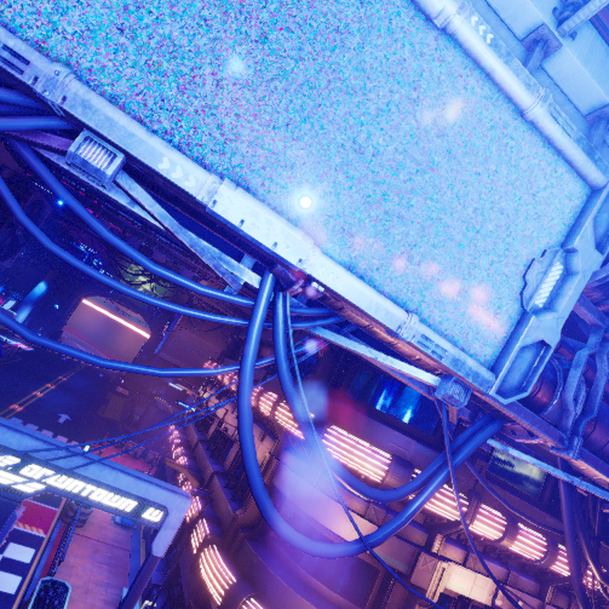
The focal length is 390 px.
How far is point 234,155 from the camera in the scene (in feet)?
11.4

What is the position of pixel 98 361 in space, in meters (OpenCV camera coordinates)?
(-2.72, 0.76, 5.16)

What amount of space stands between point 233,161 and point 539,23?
4.64 m

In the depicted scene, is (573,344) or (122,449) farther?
(122,449)

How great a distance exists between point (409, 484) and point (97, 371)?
66093 mm

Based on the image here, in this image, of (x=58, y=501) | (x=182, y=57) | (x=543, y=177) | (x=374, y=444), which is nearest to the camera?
(x=182, y=57)

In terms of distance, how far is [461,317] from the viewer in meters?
4.34

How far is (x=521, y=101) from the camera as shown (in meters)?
4.18

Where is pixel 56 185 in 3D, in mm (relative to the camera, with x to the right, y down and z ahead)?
(-3114, -1482, 4973)

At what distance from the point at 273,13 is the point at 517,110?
278 centimetres

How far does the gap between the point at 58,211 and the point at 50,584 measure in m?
27.6

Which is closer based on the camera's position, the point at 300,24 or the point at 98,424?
the point at 300,24

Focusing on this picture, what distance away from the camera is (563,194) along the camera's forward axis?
4.60m

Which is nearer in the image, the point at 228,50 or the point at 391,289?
the point at 228,50

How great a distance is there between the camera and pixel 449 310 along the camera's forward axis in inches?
169

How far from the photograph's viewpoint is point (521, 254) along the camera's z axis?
4.50 meters

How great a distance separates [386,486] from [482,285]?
7053mm

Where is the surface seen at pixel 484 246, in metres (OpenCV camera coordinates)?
(2.03, -0.65, 4.34)

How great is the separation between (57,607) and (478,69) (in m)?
16.8

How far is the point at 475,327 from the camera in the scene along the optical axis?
441 centimetres

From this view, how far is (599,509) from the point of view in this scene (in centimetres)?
848

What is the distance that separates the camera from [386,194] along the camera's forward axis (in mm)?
3928

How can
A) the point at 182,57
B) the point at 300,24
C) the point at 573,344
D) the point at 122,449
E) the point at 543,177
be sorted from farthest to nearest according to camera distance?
the point at 122,449 → the point at 573,344 → the point at 543,177 → the point at 300,24 → the point at 182,57
